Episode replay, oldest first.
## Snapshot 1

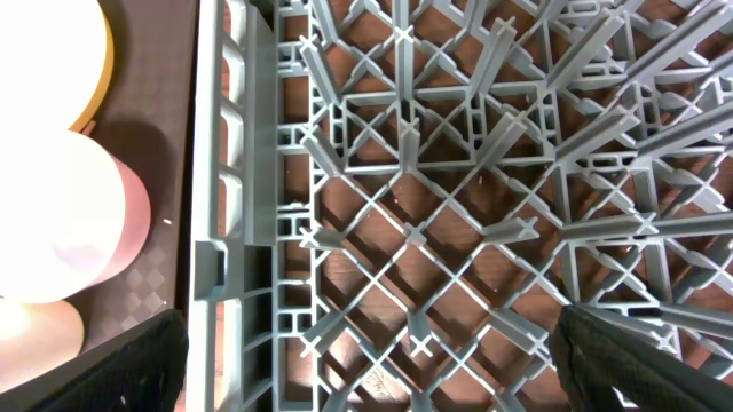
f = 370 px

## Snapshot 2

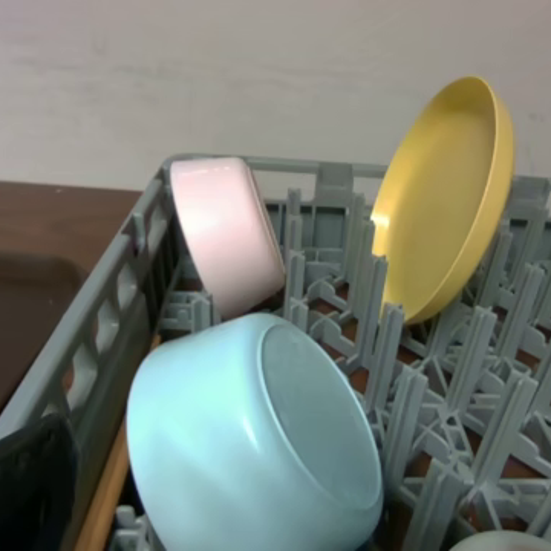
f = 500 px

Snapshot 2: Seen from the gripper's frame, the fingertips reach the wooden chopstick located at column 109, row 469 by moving 10.5 cm left, 12.6 cm down and 11.7 cm forward.
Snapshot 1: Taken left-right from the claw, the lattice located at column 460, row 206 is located 6.6 cm right.
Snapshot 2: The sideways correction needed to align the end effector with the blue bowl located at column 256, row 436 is 1.9 cm left.
